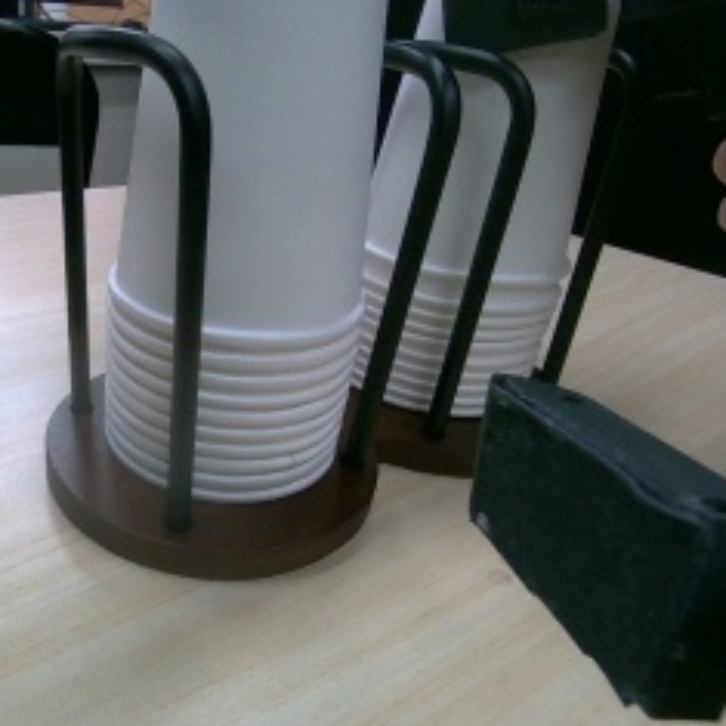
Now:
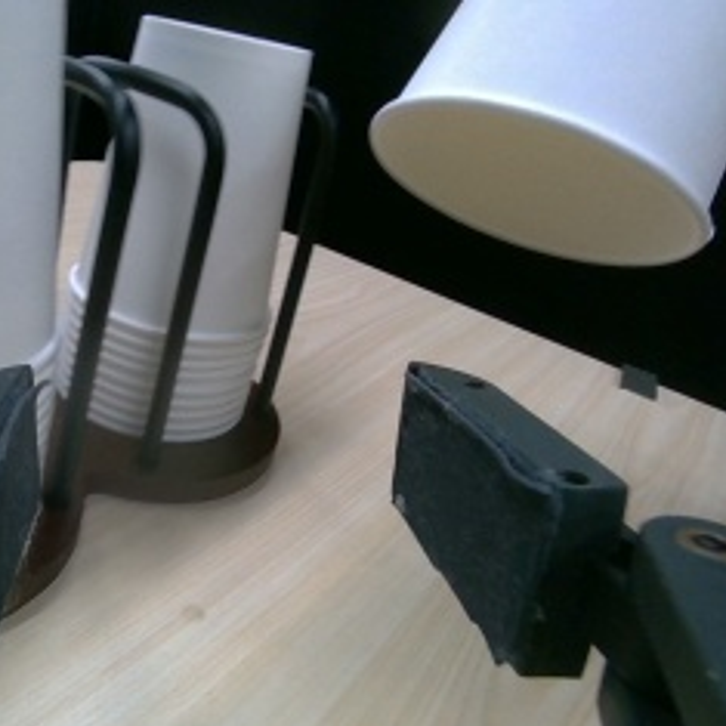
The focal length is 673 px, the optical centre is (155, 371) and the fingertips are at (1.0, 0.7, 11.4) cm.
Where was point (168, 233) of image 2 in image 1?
[464, 204]
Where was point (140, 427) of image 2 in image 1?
[427, 400]
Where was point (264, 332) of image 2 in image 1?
[556, 299]
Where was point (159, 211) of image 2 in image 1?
[463, 180]
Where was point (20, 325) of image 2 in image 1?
[333, 291]
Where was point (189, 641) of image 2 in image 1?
[502, 601]
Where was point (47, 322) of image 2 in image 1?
[355, 291]
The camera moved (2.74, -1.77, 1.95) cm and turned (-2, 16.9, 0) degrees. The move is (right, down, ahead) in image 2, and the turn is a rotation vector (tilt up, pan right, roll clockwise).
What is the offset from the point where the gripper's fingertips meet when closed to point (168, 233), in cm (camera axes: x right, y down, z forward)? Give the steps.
Same point in image 1: (464, 204)
Lens distortion: small
Corrected for the turn = (464, 204) rotated by (2, -16.9, 0) degrees = (248, 194)
Parallax in x = 248 − 168 = 80 px
Pixels from centre = 248 − 155 = 93 px
Depth = (focal length × move right − pixels from centre × move ahead) ÷ parallax = (673 × 2.74 − 93 × 1.95) ÷ 80 = (1844.02 − 181.35) ÷ 80 = 1662.67 ÷ 80 = 20.8 cm
Right of the camera = (x − centre x) × depth ÷ focal length = (168 − 155) × 20.8 ÷ 673 = 0.4 cm
Down from the camera = (y − centre y) × depth ÷ focal length = (233 − 371) × 20.8 ÷ 673 = -4.3 cm
From the fingertips = (right, down, depth) − fingertips = (0.4, -4.3, 20.8) − (1.0, 0.7, 11.4) = (-0.6, -5.0, 9.4) cm
Between the fingers? no
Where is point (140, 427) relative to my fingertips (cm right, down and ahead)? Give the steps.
Same point in image 1: (427, 400)
Lens distortion: small
Corrected for the turn = (427, 400) rotated by (2, -16.9, 0) degrees = (215, 375)
Parallax in x = 215 − 140 = 75 px
Pixels from centre = 215 − 155 = 60 px
Depth = (focal length × move right − pixels from centre × move ahead) ÷ parallax = (673 × 2.74 − 60 × 1.95) ÷ 75 = (1844.02 − 117) ÷ 75 = 1727.02 ÷ 75 = 23.0 cm
Right of the camera = (x − centre x) × depth ÷ focal length = (140 − 155) × 23.0 ÷ 673 = -0.5 cm
Down from the camera = (y − centre y) × depth ÷ focal length = (427 − 371) × 23.0 ÷ 673 = 1.9 cm
From the fingertips = (right, down, depth) − fingertips = (-0.5, 1.9, 23.0) − (1.0, 0.7, 11.4) = (-1.5, 1.2, 11.6) cm
Between the fingers? no
